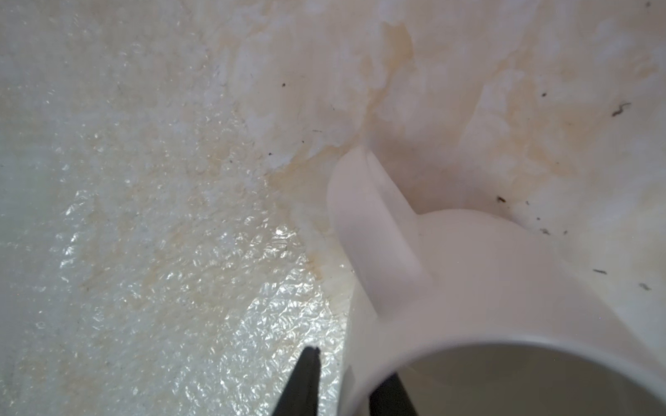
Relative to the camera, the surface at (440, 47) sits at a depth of 12.6 cm.
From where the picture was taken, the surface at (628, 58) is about 10.7 cm away.
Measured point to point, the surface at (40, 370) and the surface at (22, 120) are 18.3 cm apart.
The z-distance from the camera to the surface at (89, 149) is 19.1 cm.
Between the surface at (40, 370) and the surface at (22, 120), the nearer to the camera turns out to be the surface at (22, 120).
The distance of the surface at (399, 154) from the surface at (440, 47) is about 4.8 cm.
